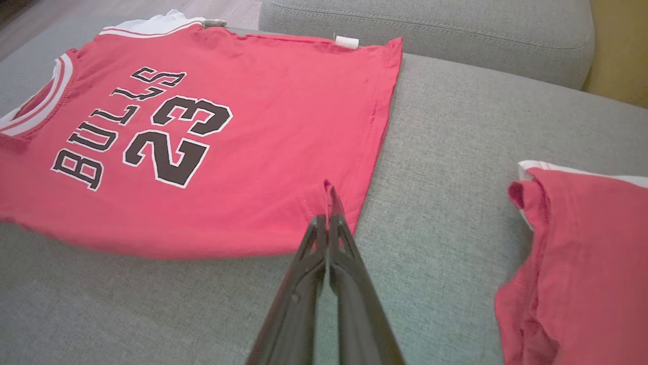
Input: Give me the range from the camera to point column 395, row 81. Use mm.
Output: Estimated at 239 millimetres.
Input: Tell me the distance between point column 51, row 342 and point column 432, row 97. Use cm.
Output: Around 36.9 centimetres, point to point.
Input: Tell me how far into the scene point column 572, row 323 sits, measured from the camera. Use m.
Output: Looks like 0.119 metres.
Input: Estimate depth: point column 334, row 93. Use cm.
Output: 24.0 centimetres, roughly.
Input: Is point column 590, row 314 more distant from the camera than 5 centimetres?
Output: Yes.
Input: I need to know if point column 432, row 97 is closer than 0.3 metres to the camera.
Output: Yes.
